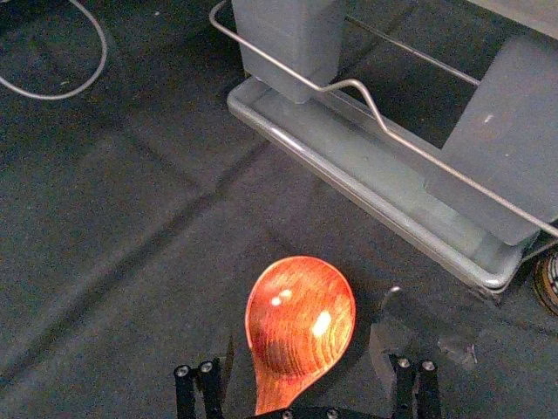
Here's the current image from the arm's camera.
does the spoon near (299, 319) sit further than 8.2 centimeters away from the lens
Write 1 for yes and 0 for no.
1

Distance of the point at (275, 37) from the lens, in centimeters?
19.7

From this vantage point, how far off is the point at (297, 58), in centimeters?
19.9

Pick the farther one: the point at (425, 278) or the point at (303, 368).
point at (425, 278)

Straight-line distance, the spoon near (299, 319) to the point at (48, 45), in centimeters?
35.7

how far away is the point at (303, 368) from the point at (44, 188)
Measure in centimeters.
23.4

